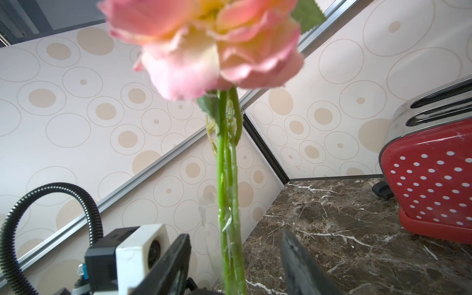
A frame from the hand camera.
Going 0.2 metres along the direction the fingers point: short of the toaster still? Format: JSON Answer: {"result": false}
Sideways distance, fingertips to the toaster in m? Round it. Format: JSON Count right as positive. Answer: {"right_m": 0.28}
